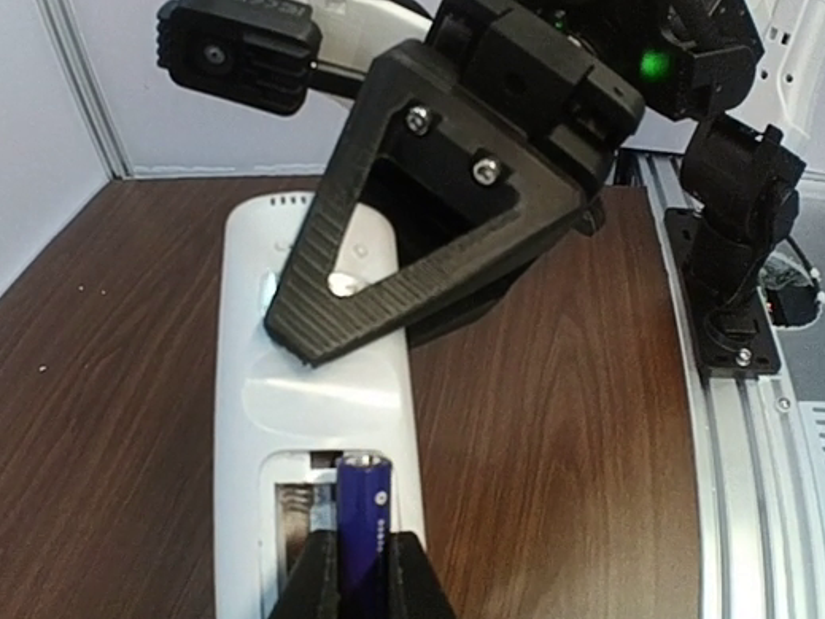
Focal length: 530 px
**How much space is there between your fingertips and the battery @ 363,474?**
About 0.8in.

